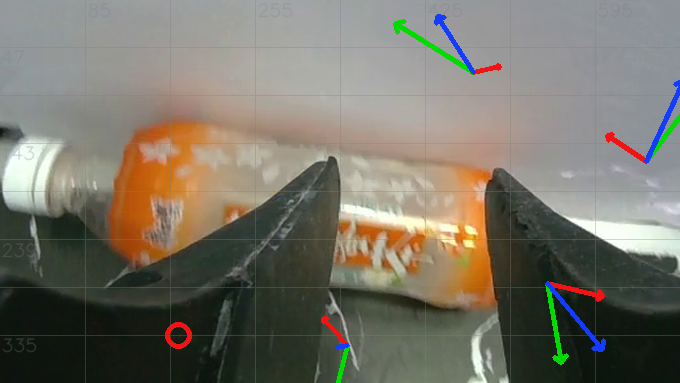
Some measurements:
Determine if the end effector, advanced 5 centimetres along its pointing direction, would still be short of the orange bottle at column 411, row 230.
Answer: No
